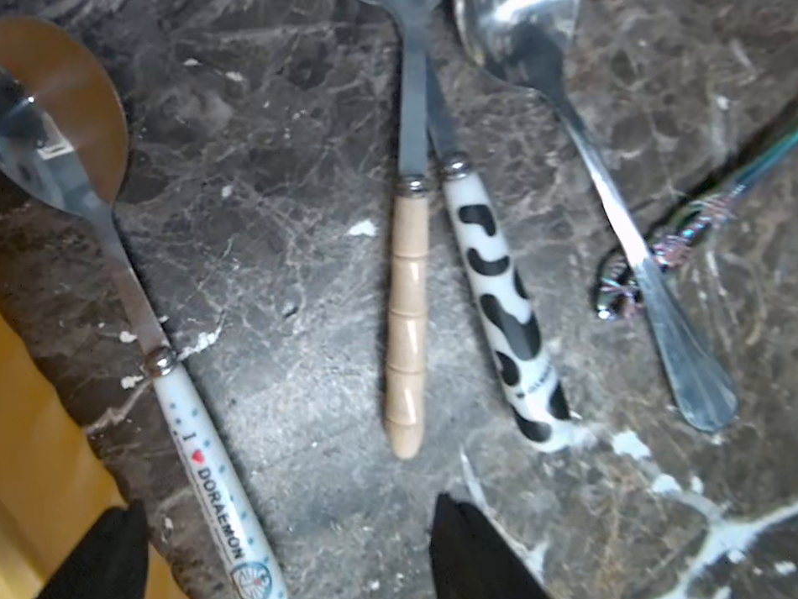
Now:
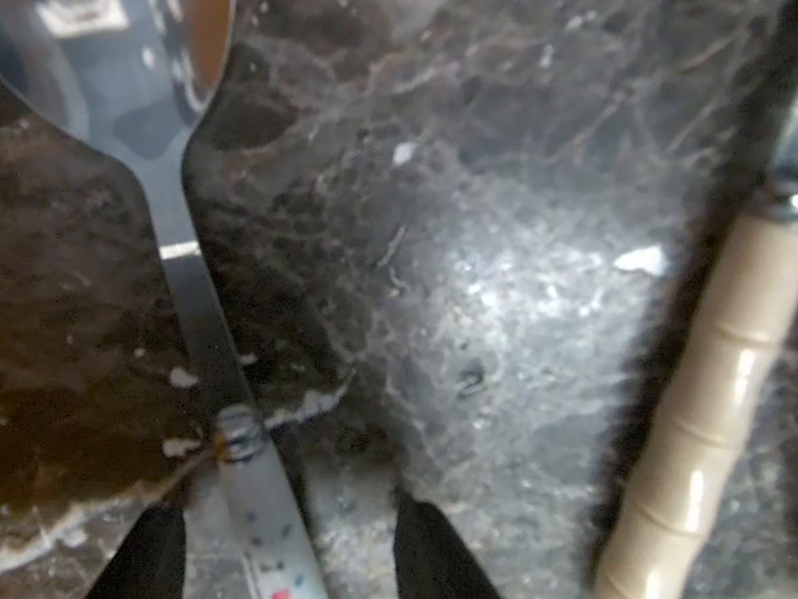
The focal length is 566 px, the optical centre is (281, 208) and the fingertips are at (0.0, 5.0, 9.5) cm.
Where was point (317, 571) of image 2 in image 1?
[221, 444]
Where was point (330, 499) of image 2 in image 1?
[224, 401]
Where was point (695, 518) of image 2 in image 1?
[416, 363]
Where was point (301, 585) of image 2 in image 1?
[208, 446]
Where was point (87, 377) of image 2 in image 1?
[73, 345]
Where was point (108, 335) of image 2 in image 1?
[82, 317]
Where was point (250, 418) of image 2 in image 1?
[169, 354]
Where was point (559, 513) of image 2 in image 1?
[358, 388]
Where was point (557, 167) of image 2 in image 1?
[306, 187]
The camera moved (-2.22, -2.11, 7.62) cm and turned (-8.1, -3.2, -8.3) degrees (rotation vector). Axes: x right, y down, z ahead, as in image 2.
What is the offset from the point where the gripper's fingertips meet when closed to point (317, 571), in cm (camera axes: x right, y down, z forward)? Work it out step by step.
Match in image 1: (221, 444)
Lens distortion: small
With the camera's turn undone = (221, 444) rotated by (8.1, 3.2, 8.3) degrees = (229, 346)
Parallax in y = 346 - 571 = -225 px
Pixels from centre = 346 - 208 = 138 px
Depth = (focal length · move down - pixels from centre · move ahead) / parallax = (566 · (-2.11) - 138 · 7.62) / (-225) = (-1194.26 - 1051.56) / (-225) = -2245.82 / (-225) = 10.0 cm
Right of the camera ≈ 0.6 cm
Down from the camera ≈ 6.0 cm
Offset = (right, down, depth) - fingertips = (0.6, 6.0, 10.0) - (0.0, 5.0, 9.5) = (0.6, 1.0, 0.5) cm
Between the fingers? maybe
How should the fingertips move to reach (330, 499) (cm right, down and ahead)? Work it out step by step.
Match in image 1: (224, 401)
Lens distortion: small
With the camera's turn undone = (224, 401) rotated by (8.1, 3.2, 8.3) degrees = (237, 307)
Parallax in y = 307 - 499 = -192 px
Pixels from centre = 307 - 208 = 99 px
Depth = (focal length · move down - pixels from centre · move ahead) / parallax = (566 · (-2.11) - 99 · 7.62) / (-192) = (-1194.26 - 754.38) / (-192) = -1948.64 / (-192) = 10.1 cm
Right of the camera ≈ 0.9 cm
Down from the camera ≈ 4.9 cm
Offset = (right, down, depth) - fingertips = (0.9, 4.9, 10.1) - (0.0, 5.0, 9.5) = (0.9, -0.1, 0.6) cm
Between the fingers? maybe
